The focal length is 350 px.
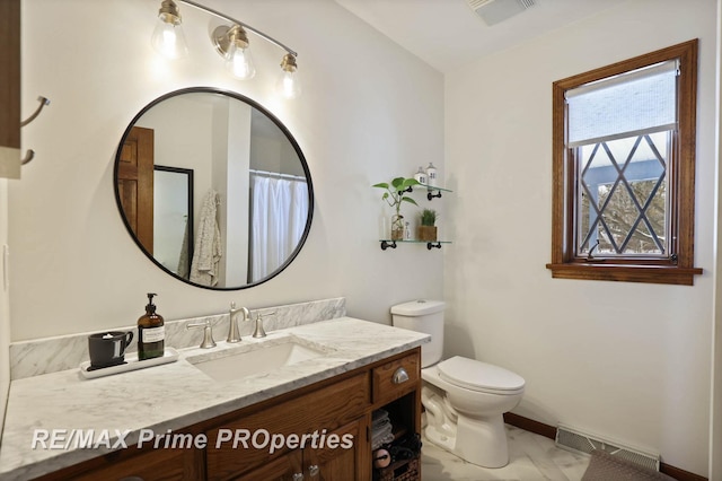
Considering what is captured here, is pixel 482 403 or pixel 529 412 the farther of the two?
pixel 529 412

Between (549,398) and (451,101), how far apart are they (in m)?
2.17

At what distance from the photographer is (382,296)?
2150 mm

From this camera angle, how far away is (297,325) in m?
1.66

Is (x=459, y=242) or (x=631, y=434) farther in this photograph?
(x=459, y=242)

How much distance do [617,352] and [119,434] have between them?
232 centimetres

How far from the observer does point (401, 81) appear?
2.31 metres

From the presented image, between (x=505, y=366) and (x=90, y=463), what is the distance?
2311 millimetres

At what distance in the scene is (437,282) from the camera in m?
2.59

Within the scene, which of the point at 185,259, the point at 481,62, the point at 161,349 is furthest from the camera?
the point at 481,62

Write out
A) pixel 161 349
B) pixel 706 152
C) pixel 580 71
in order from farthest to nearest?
pixel 580 71, pixel 706 152, pixel 161 349

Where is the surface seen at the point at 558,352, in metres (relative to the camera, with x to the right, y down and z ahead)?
(1.23, 0.70, 2.15)

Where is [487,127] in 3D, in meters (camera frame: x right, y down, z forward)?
(0.90, -0.80, 2.45)

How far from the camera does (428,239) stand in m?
2.34

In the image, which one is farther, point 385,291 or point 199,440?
point 385,291

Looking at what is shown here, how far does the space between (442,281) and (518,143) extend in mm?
1106

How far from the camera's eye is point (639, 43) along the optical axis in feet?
6.19

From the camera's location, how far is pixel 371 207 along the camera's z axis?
6.88 ft

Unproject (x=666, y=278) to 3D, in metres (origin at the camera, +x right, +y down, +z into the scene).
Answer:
(1.58, 0.20, 1.79)

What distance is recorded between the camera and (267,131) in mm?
1610

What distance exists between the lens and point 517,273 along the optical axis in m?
2.32

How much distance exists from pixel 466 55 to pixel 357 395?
92.5 inches

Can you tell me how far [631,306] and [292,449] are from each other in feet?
6.31
